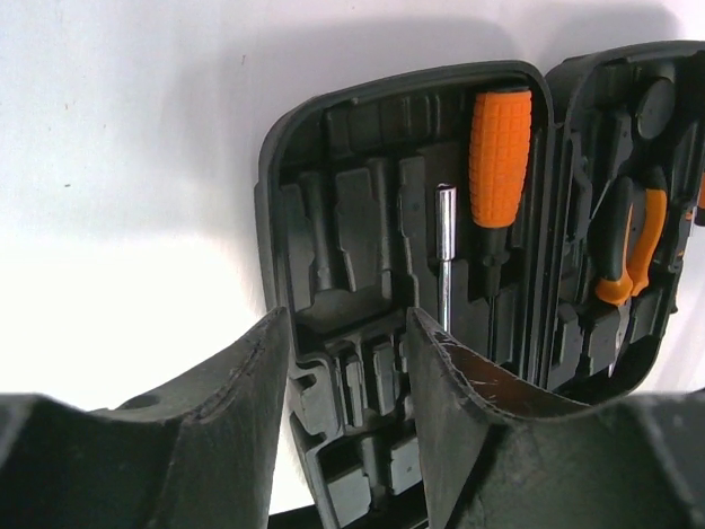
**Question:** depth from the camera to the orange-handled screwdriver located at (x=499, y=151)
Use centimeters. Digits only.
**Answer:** 19.1

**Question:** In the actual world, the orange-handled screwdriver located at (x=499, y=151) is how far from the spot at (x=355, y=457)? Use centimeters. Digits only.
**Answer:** 16.9

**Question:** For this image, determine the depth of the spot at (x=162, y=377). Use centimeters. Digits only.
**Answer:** 18.5

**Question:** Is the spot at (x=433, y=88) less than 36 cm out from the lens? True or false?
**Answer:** true

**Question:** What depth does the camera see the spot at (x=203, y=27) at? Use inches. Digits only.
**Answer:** 5.9

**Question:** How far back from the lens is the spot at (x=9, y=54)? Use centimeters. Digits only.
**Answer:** 12.9

